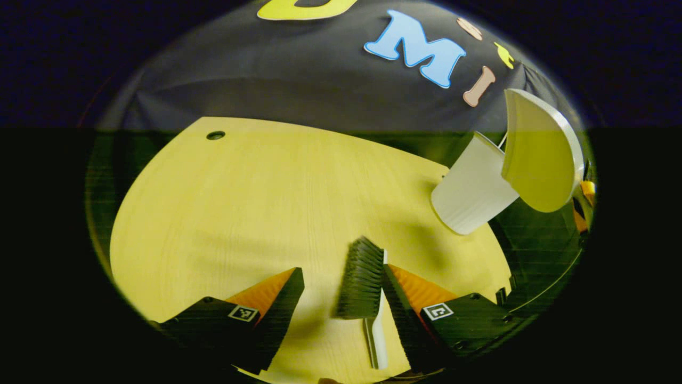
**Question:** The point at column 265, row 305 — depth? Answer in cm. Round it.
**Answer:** 8

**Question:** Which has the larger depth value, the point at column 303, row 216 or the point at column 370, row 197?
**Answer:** point at column 370, row 197

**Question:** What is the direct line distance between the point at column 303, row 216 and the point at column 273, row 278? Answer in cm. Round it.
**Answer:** 18

